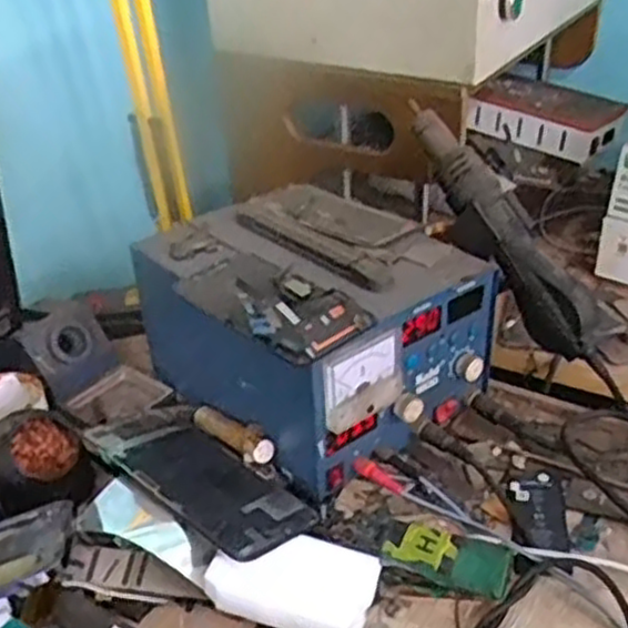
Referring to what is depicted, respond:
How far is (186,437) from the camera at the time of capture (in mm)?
601

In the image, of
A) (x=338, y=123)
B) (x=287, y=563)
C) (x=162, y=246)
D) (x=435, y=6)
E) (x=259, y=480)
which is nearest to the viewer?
(x=287, y=563)

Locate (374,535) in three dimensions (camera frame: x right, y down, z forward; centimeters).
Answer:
(4.1, 15.0, 53.4)

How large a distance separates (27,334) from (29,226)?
8.49 inches

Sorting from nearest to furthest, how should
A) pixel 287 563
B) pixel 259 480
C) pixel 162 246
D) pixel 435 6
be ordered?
pixel 287 563 < pixel 259 480 < pixel 162 246 < pixel 435 6

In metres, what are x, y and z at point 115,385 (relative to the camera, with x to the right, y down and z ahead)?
(-0.170, 0.064, 0.714)

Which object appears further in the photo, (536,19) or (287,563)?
(536,19)

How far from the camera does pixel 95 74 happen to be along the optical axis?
87.5 cm

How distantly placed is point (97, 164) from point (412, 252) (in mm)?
436

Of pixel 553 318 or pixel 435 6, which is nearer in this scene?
pixel 553 318

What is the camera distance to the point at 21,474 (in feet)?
1.866

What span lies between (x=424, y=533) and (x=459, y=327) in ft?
0.545

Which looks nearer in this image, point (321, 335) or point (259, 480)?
point (321, 335)

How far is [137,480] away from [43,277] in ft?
1.249

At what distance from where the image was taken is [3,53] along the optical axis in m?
0.797

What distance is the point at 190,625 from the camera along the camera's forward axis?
0.497 meters

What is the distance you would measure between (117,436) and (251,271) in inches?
6.33

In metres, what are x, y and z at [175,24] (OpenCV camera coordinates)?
(-0.151, -0.319, 0.968)

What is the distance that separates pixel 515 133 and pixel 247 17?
0.366 m

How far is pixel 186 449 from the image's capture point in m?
0.590

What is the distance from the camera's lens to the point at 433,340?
22.97 inches

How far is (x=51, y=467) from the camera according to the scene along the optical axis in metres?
0.580

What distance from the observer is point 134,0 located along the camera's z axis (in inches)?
28.13
